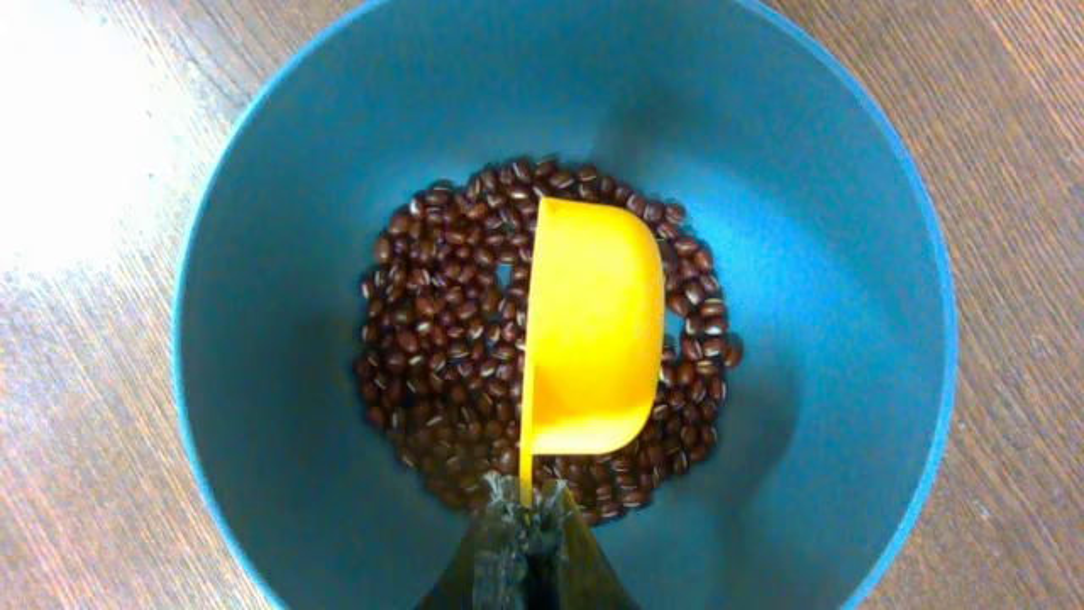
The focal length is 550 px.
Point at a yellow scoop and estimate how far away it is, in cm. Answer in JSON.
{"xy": [597, 312], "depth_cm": 11.2}
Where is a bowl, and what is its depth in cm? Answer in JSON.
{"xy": [686, 92], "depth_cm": 14.8}
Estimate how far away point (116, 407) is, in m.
0.23
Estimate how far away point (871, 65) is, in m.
0.22
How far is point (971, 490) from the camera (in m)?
0.21
